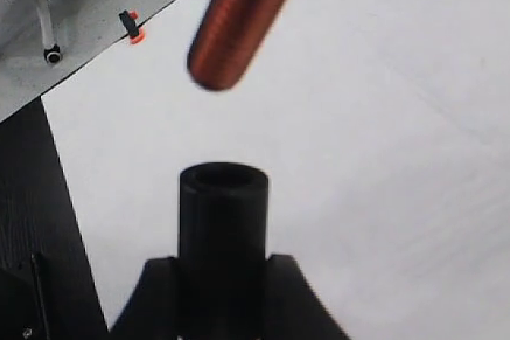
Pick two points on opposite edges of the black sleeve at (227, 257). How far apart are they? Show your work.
Real size ~ 1.7 cm
Edge pixels: (177, 257), (265, 258)
Apparent size = sqrt((265 - 177)**2 + (258 - 257)**2) = 88 px
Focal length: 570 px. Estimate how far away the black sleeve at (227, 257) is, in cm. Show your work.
Distance from the camera = focal length * real size / apparent size = 570 * 1.7 / 88 = 11.0 cm
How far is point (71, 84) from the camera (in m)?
0.674
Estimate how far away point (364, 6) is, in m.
0.526
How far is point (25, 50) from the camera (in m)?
2.403
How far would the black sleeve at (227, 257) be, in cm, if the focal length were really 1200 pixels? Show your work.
Distance from the camera = focal length * real size / apparent size = 1200 * 1.7 / 88 = 23.2 cm
